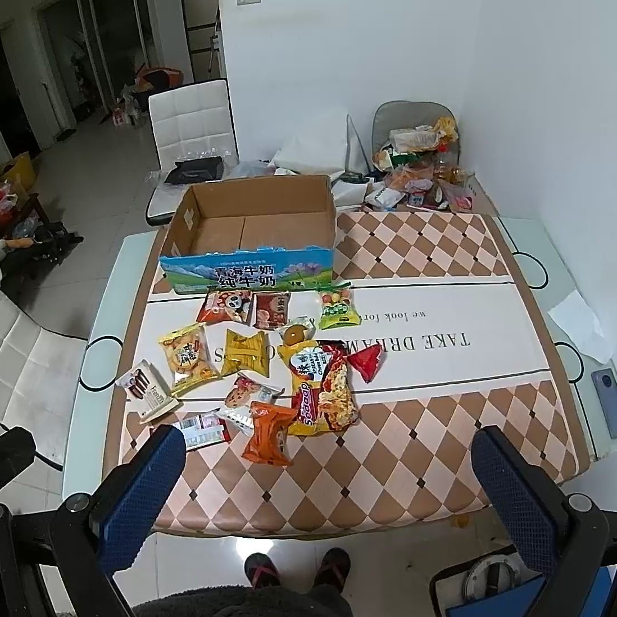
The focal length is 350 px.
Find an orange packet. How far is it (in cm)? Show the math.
Location: (268, 431)
Edge pixels: (265, 464), (275, 404)
Size in the image = sqrt((275 - 265)^2 + (464 - 404)^2) = 61 px
Real size: about 9.7 cm
Distance from the camera = focal length * real size / size in the image = 350 * 9.7 / 61 = 55.7 cm
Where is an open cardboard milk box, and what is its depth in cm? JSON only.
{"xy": [254, 228], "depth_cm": 79.4}
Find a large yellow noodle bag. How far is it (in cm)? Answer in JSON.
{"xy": [322, 391], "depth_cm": 56.9}
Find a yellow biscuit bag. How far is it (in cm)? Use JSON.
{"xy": [187, 358], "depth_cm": 61.5}
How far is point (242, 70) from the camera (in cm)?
104.5
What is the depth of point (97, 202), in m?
2.00
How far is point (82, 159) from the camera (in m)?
2.37
